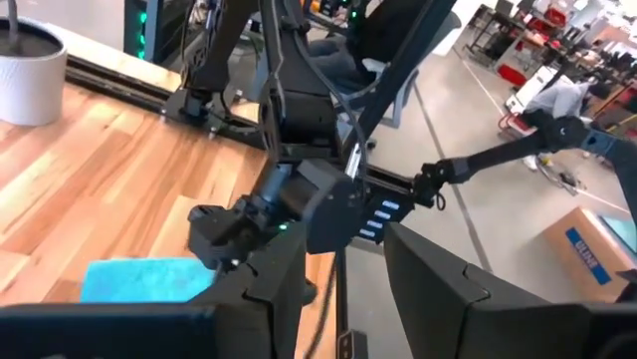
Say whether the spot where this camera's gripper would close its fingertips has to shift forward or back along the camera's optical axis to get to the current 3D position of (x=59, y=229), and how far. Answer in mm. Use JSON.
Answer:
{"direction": "forward", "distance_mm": 350}

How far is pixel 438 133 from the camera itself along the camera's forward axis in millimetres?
3445

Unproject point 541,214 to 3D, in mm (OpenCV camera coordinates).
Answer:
(2170, 318, 3137)

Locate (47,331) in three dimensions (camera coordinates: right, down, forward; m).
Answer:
(-0.030, 0.016, 0.034)

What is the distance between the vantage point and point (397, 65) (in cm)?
62.2

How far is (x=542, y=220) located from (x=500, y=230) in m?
0.797

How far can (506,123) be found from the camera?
4332 millimetres

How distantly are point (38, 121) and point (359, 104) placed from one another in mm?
599

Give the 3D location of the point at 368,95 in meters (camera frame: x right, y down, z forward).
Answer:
(0.101, -0.184, 0.680)

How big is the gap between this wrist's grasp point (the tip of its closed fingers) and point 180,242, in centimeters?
48.3

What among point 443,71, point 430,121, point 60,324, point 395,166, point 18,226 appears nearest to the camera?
point 60,324

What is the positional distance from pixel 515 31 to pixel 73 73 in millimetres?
6454

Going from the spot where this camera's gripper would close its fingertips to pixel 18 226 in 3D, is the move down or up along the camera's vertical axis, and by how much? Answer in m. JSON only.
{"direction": "down", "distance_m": 0.042}

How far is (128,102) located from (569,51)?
5.614 meters

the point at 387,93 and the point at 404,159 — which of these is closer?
the point at 387,93

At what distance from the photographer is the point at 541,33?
4.893m

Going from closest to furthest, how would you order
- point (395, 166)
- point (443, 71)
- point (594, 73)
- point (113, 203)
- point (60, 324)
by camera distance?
1. point (60, 324)
2. point (113, 203)
3. point (395, 166)
4. point (594, 73)
5. point (443, 71)

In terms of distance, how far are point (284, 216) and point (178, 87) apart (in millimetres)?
582

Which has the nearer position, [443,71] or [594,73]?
[594,73]

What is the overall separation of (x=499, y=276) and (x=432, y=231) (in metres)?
0.545

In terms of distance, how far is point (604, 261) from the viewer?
238.8 centimetres

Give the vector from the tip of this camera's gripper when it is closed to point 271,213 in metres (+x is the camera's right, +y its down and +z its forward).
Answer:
(-0.059, 0.012, 0.207)

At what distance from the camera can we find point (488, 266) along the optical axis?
7.325 feet

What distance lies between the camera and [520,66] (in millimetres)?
5501

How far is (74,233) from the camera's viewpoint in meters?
0.465

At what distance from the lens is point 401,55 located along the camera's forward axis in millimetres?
613

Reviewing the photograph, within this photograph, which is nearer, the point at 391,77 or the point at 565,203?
the point at 391,77
